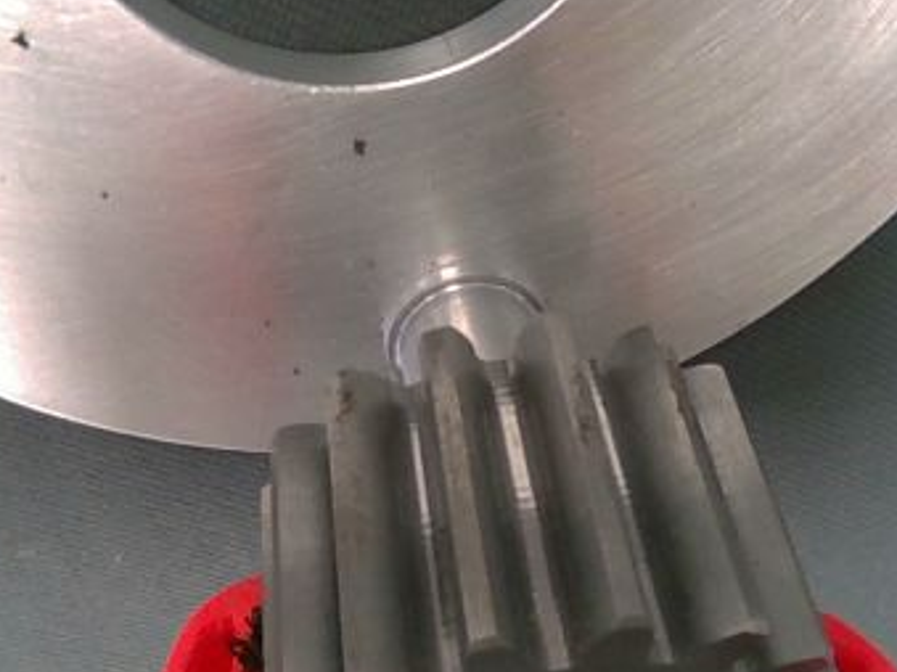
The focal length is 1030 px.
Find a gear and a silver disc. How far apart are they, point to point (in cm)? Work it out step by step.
Gear: at (538, 599), depth ≈ 6.7 cm
Silver disc: at (138, 220), depth ≈ 9.3 cm
Offset across the image ≈ 4.4 cm
Depth offset = 9.3 − 6.7 = 2.6 cm
Total distance = √(offset across the image² + depth offset²) = √(4.4² + 2.6²) = 5.1 cm
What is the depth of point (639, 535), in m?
0.07
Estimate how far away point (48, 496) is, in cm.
12.3
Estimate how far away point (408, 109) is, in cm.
9.0
